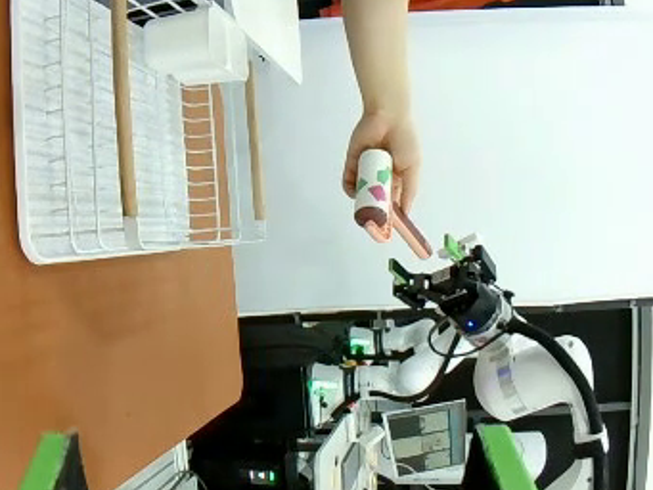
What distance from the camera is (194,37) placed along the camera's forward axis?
0.837m

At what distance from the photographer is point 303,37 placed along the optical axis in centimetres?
200.1

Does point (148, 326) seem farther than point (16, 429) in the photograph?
Yes

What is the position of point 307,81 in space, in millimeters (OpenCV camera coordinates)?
(-52, -479, 1995)

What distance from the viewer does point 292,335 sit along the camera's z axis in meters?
2.308

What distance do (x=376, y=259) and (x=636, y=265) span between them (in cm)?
74.8

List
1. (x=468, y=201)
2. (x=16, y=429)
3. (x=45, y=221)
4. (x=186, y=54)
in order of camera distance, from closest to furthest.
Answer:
(x=16, y=429) < (x=45, y=221) < (x=186, y=54) < (x=468, y=201)

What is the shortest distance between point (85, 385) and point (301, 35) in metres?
1.507

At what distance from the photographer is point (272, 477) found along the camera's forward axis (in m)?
2.326

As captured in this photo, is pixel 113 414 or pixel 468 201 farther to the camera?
pixel 468 201

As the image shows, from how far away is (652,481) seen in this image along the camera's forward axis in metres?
3.288

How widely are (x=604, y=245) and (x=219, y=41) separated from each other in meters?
1.379

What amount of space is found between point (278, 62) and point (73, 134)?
103.5 centimetres

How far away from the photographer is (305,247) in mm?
2002

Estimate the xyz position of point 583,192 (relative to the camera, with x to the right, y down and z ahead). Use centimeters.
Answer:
(72.0, -14.7, 185.5)

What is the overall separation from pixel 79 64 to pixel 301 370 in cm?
160.1

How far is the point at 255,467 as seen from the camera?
7.682ft

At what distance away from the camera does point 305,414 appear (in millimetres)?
2234

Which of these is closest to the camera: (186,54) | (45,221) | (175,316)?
(45,221)

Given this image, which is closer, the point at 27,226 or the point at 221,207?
the point at 27,226

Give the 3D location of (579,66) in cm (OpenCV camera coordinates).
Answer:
(72.4, -50.6, 184.7)

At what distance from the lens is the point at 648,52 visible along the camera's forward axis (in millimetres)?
1807

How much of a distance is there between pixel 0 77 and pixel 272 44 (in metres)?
1.113
